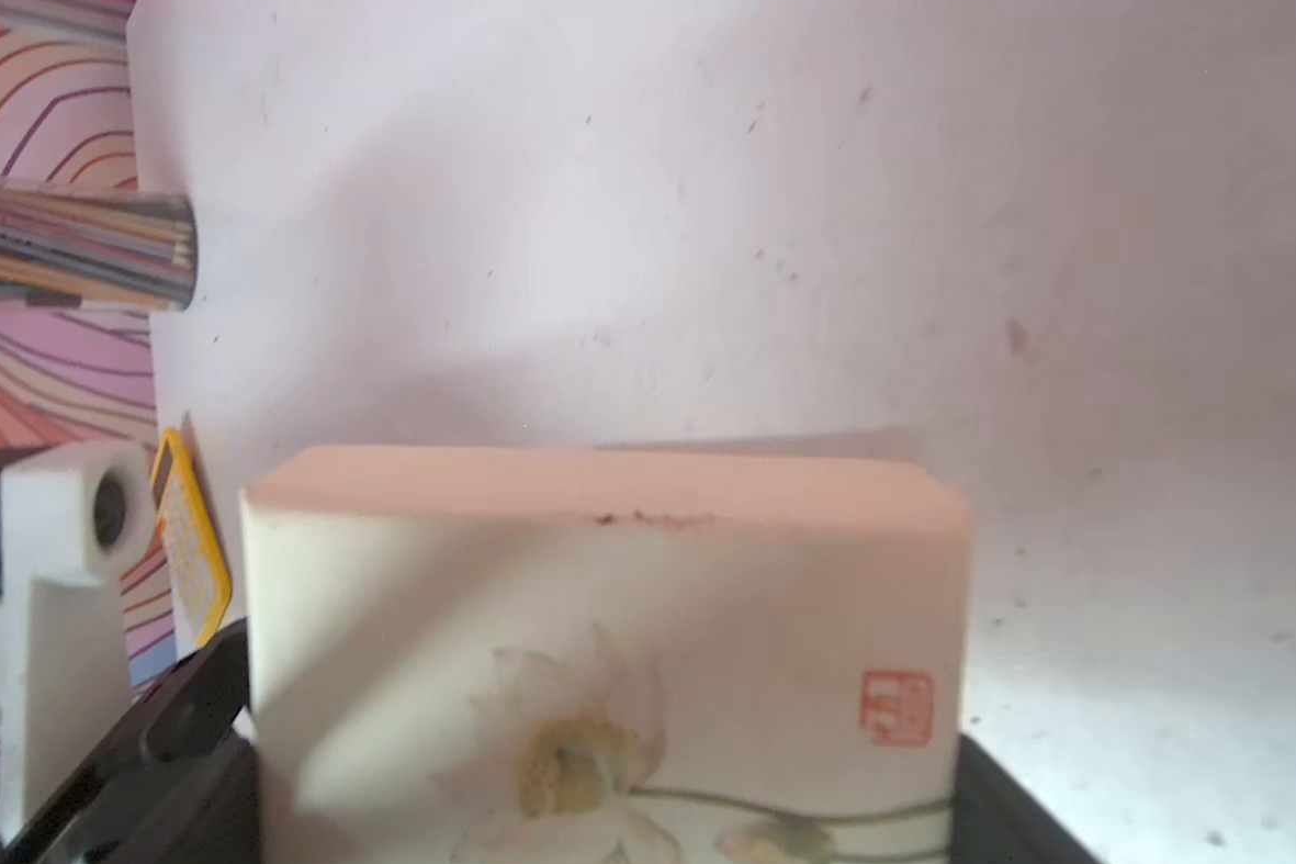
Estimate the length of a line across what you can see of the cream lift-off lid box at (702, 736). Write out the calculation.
Real size: about 8.0 cm
Endpoints: (254, 730), (956, 740)
Apparent size = sqrt((956 - 254)^2 + (740 - 730)^2) = 702 px
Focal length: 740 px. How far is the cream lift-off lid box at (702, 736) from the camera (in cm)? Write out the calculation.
Distance from the camera = focal length * real size / apparent size = 740 * 8.0 / 702 = 8.4 cm
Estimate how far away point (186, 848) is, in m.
0.076
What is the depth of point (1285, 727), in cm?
12.8
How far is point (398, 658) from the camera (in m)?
0.085
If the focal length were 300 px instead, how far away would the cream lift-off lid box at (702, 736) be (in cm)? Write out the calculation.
Distance from the camera = focal length * real size / apparent size = 300 * 8.0 / 702 = 3.4 cm
